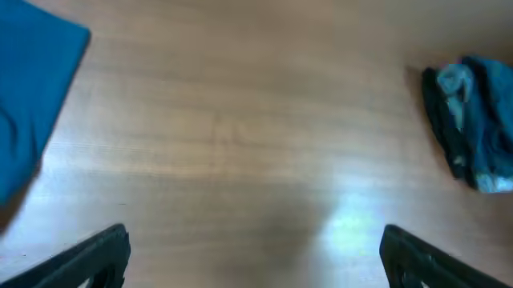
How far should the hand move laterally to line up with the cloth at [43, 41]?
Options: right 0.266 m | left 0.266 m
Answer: left 0.266 m
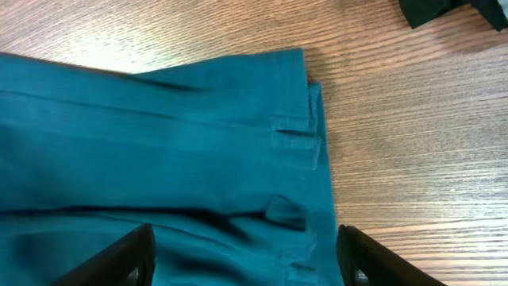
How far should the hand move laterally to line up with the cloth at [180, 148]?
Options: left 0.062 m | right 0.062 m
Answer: left 0.062 m
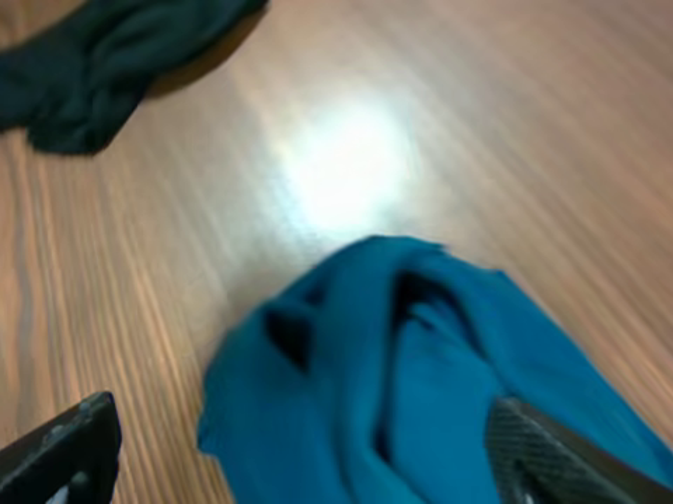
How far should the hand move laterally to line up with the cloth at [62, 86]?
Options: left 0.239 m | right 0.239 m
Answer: left 0.239 m
